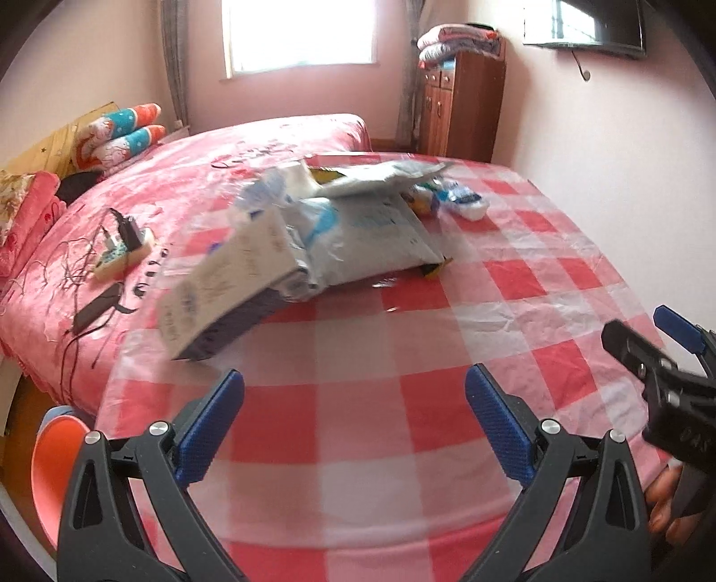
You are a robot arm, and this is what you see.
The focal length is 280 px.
Operator: Which is closest to the camera between the spot at 361,504 and the spot at 270,302?
Robot: the spot at 361,504
Operator: I'd like to know which is nearer the camera: the spot at 269,466 or the spot at 337,339.
Robot: the spot at 269,466
Operator: In three-dimensional space, how far apart are the spot at 269,466 and the spot at 270,302?
Robot: about 104 millimeters
Operator: What depth would a depth sensor at the camera report for the spot at 457,387?
Robot: about 172 millimeters
Operator: Is the spot at 225,443 more in the foreground than the spot at 128,318? Reply YES or NO.
Robot: YES
Operator: I'm wondering how far the spot at 361,504 is from the spot at 337,339.
Robot: about 119 millimeters
